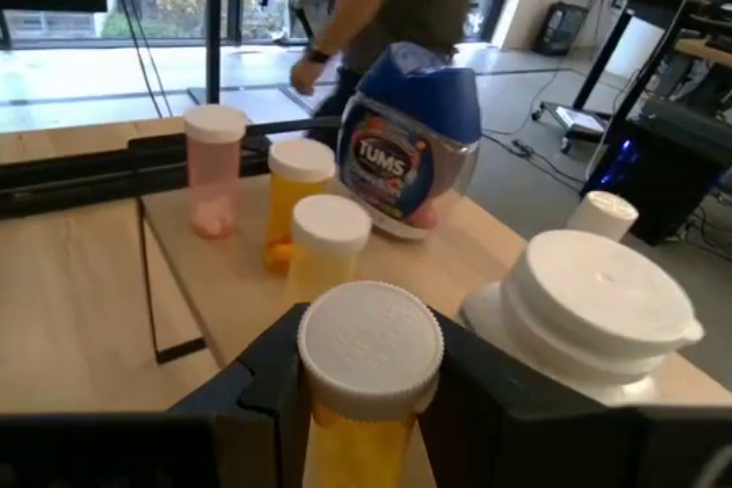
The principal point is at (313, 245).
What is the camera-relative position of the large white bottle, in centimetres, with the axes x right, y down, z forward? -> (6.4, 1.3, 10.1)
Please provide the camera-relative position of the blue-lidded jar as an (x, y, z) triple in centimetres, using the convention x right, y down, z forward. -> (4.0, -5.0, 20.4)
